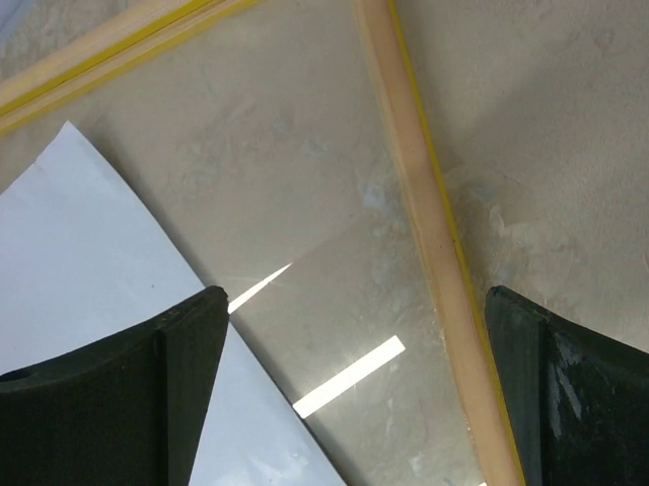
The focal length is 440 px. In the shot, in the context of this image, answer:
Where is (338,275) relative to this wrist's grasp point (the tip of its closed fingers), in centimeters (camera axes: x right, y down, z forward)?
(-0.3, 0.0, 8.8)

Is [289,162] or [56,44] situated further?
[56,44]

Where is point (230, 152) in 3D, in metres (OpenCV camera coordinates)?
(-0.053, -0.052, 0.260)

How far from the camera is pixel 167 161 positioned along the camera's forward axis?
27.8 centimetres

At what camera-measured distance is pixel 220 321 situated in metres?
0.14

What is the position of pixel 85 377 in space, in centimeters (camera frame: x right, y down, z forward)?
(-4.0, 2.3, 7.7)

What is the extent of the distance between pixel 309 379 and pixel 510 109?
174 millimetres

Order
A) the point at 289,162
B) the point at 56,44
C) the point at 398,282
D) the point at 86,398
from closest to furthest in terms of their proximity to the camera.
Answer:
1. the point at 86,398
2. the point at 398,282
3. the point at 289,162
4. the point at 56,44

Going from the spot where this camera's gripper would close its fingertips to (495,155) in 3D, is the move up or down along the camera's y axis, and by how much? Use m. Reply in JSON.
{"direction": "up", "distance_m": 0.059}

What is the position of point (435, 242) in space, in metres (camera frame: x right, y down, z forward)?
(0.055, 0.000, 0.213)

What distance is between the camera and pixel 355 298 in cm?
23.3

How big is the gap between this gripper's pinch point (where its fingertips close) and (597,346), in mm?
78

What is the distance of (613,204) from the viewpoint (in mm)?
183

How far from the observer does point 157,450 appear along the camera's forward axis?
0.332 feet

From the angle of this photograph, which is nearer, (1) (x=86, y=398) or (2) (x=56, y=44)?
(1) (x=86, y=398)

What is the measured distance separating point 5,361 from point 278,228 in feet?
0.82

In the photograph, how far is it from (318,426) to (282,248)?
102 mm

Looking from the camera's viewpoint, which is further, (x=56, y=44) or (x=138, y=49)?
(x=56, y=44)

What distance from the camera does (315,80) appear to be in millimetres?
237

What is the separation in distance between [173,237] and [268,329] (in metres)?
0.08

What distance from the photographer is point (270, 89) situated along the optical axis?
0.25 m

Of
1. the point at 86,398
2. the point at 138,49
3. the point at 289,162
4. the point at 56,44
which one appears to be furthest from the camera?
the point at 56,44

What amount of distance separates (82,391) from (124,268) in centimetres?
23.8

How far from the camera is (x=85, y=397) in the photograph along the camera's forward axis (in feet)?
0.25

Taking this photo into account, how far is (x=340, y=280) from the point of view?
0.24 metres

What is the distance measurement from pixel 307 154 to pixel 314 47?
0.06 metres

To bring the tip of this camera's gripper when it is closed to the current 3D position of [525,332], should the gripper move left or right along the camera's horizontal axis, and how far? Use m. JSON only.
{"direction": "right", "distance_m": 0.042}
